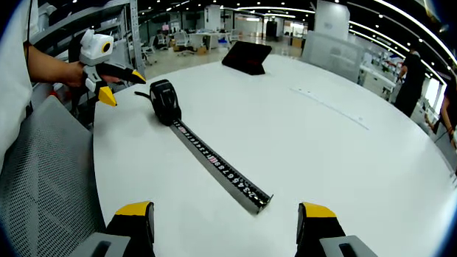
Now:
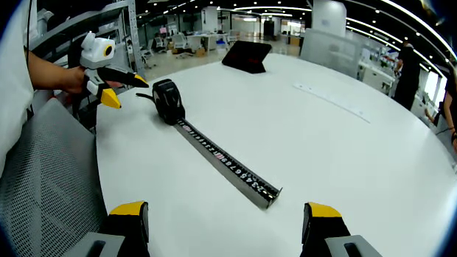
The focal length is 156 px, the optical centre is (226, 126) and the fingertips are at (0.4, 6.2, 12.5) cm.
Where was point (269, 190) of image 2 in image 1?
[260, 196]
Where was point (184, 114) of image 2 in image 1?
[180, 115]
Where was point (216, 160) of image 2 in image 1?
[209, 164]
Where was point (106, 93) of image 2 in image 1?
[103, 91]
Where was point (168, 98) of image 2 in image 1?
[164, 99]
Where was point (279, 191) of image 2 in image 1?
[270, 197]
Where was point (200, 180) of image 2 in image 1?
[192, 183]
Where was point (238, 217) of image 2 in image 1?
[229, 221]
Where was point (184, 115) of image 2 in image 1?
[180, 116]
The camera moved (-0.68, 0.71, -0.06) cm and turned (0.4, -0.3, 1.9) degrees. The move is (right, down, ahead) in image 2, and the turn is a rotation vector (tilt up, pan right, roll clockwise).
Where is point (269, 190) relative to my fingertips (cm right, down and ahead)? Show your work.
Same point in image 1: (260, 196)
Lens distortion: small
Corrected for the turn = (260, 196) rotated by (-0.4, 0.3, -1.9) degrees = (263, 196)
Disparity in x = 263 - 269 = -6 px, too small to triangulate
Depth by eye ≈ 17.3 cm
Right of the camera ≈ 5.3 cm
Down from the camera ≈ 7.8 cm
From the fingertips = (right, down, depth) - fingertips = (5.3, 7.8, 17.3) - (0.4, 6.2, 12.5) = (4.9, 1.6, 4.8) cm
Between the fingers? no
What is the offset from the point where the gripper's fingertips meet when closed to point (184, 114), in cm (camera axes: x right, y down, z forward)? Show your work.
Same point in image 1: (180, 115)
Lens distortion: small
Corrected for the turn = (180, 115) rotated by (-0.4, 0.3, -1.9) degrees = (181, 118)
Disparity in y = 118 - 114 = 4 px, too small to triangulate
Depth by eye ≈ 31.7 cm
Right of the camera ≈ -8.7 cm
Down from the camera ≈ -2.5 cm
From the fingertips = (right, down, depth) - fingertips = (-8.7, -2.5, 31.7) - (0.4, 6.2, 12.5) = (-9.1, -8.7, 19.2) cm
Between the fingers? no
